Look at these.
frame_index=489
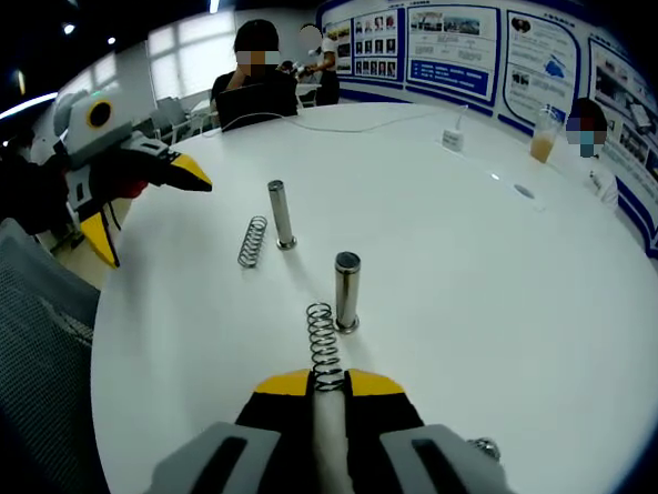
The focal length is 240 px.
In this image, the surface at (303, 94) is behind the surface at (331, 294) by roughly 68.4 inches.
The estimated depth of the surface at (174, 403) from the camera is 3.8 inches.
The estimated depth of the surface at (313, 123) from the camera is 20.2 inches.
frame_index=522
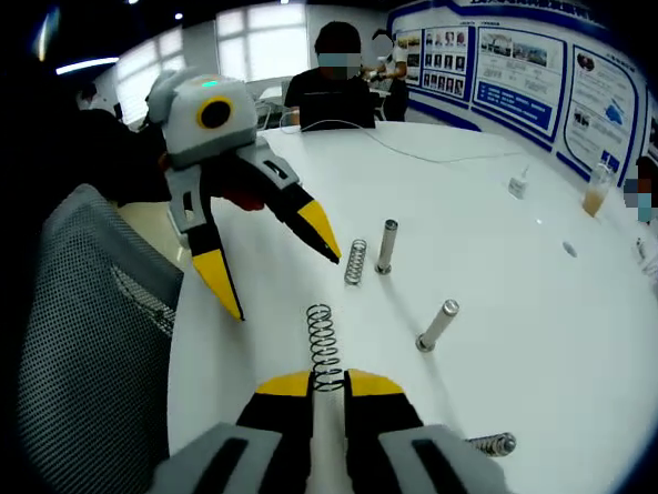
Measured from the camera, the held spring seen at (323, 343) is 6.9 inches away.
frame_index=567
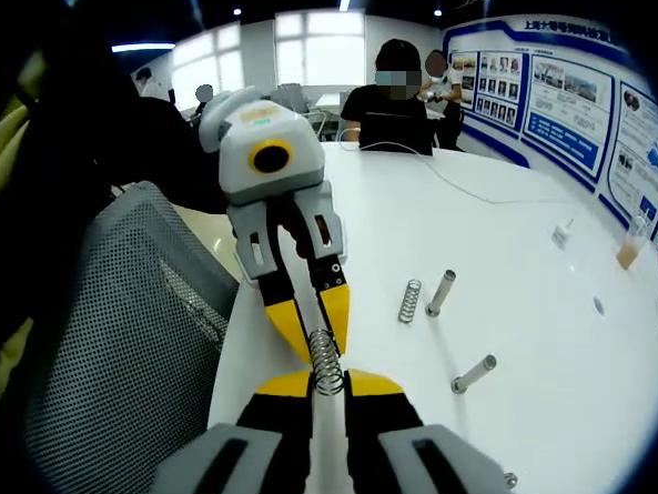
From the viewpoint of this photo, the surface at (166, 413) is 5.2 inches away.
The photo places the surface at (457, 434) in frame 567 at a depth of 5.0 inches.
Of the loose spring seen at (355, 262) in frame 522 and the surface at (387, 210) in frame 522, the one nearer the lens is the loose spring seen at (355, 262) in frame 522.
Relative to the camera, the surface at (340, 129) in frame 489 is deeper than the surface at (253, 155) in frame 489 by 3.8 inches.
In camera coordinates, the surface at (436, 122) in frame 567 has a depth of 22.0 inches.
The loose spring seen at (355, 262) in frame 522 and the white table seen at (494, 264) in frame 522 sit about 6.9 inches from each other.
